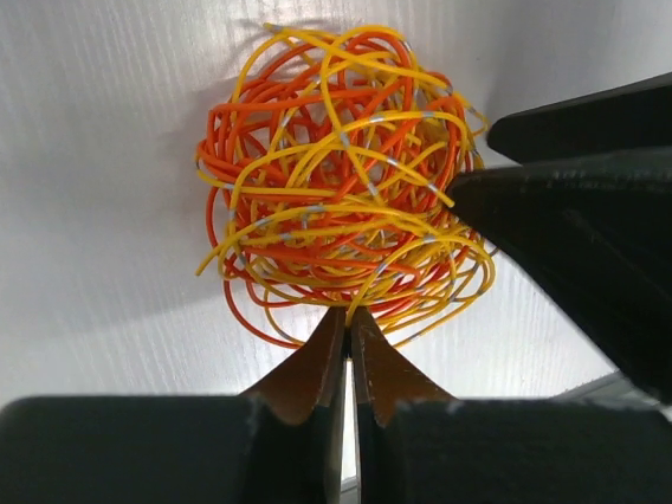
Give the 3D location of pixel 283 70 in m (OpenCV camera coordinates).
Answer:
(-0.015, -0.051, 0.132)

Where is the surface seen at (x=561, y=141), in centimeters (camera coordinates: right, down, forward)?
(7.3, -3.6, 14.8)

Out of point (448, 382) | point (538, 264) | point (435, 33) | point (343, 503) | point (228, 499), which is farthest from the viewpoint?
point (448, 382)

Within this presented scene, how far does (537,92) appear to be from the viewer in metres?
0.163

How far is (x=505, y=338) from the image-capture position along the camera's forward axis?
0.217 meters

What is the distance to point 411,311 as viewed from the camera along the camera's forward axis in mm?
152

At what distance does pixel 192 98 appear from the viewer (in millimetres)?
127

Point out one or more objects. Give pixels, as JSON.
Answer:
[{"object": "cables", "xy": [338, 183]}]

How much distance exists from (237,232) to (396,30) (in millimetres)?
76

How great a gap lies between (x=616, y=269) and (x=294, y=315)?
10.6cm

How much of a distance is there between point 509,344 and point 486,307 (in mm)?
32

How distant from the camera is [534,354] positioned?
0.230 meters

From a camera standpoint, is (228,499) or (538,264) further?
(538,264)

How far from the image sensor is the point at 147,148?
128mm

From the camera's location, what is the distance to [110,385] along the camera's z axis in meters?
0.155

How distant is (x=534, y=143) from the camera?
154 millimetres

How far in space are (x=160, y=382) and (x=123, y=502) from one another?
14.4 centimetres

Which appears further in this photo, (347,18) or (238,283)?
(238,283)
